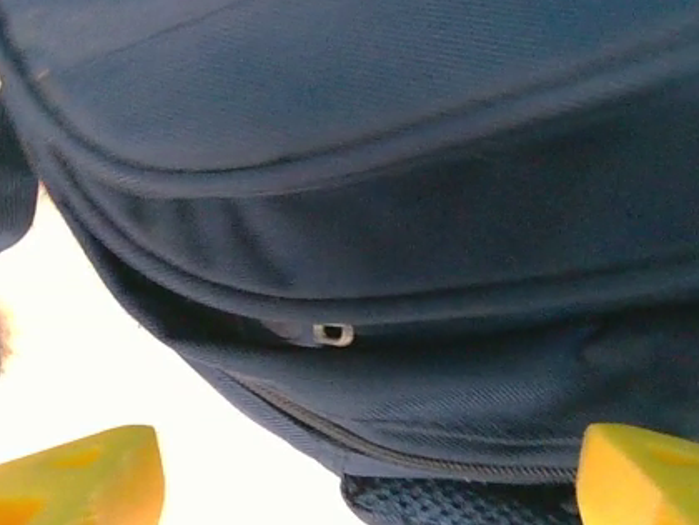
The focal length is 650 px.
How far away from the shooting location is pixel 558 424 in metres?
0.146

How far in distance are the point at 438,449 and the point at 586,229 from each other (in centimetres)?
6.5

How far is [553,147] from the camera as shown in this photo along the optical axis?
0.113m

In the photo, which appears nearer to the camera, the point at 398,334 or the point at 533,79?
the point at 533,79

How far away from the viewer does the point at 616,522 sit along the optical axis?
0.084 metres

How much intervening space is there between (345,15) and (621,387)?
97mm

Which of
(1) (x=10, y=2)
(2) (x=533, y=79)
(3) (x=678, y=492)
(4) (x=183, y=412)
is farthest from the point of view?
(4) (x=183, y=412)

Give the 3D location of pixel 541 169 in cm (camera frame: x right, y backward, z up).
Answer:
(3.5, -11.5, 1.7)

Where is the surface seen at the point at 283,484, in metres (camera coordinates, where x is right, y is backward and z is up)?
(-0.022, -0.220, -0.073)

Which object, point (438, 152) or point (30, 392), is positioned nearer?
point (438, 152)

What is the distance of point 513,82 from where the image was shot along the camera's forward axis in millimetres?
106

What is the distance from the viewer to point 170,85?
12.4 cm

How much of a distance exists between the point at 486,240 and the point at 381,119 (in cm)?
3.1

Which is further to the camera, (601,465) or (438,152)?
(438,152)

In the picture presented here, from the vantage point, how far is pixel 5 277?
0.238 m

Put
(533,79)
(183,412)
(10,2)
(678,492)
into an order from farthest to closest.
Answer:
(183,412) → (10,2) → (533,79) → (678,492)

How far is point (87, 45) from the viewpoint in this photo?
125 mm

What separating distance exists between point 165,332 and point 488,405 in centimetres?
7.6

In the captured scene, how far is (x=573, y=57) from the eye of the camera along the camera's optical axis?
4.02 inches

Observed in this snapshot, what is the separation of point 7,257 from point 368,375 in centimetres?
15.9

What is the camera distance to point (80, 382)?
0.233 m

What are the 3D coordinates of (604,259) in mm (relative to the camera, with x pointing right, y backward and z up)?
(47, -118, 1)
